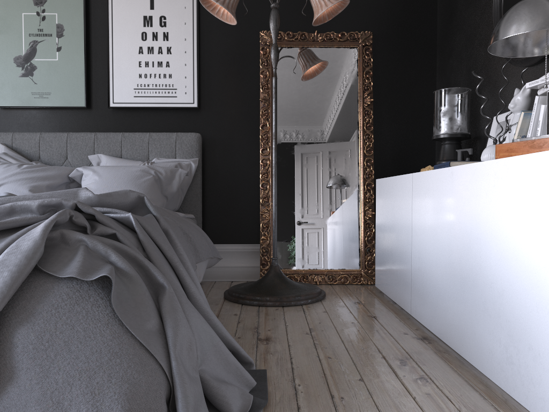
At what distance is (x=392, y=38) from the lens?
4201mm

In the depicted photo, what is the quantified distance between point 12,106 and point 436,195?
3628 millimetres

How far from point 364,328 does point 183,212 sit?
6.49 ft

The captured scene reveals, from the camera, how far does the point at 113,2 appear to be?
4100mm

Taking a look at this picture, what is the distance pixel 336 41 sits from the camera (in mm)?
4158

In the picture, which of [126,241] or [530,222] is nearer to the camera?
[530,222]

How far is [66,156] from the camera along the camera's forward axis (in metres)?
4.02

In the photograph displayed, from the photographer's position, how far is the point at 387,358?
86.2 inches

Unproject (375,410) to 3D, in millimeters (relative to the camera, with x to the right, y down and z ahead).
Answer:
(350, 679, 1654)

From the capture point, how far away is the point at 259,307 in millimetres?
3209

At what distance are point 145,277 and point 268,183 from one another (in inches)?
97.7

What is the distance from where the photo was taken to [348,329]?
2.67 metres

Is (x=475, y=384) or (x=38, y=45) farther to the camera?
(x=38, y=45)

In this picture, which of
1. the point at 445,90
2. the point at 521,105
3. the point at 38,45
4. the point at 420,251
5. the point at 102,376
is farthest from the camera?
the point at 38,45

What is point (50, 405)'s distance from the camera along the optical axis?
4.22ft

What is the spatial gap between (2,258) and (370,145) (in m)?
3.22

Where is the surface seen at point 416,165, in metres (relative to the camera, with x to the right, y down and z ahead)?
(1.27, -0.45, 4.25)

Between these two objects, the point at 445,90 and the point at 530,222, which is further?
the point at 445,90

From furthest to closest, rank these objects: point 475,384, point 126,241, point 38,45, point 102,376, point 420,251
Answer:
1. point 38,45
2. point 420,251
3. point 475,384
4. point 126,241
5. point 102,376

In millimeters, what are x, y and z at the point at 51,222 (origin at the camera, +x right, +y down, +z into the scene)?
(-732, 24, 1558)

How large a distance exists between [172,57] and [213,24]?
1.53 feet

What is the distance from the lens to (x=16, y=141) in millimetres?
4017

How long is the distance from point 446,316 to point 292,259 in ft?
6.29
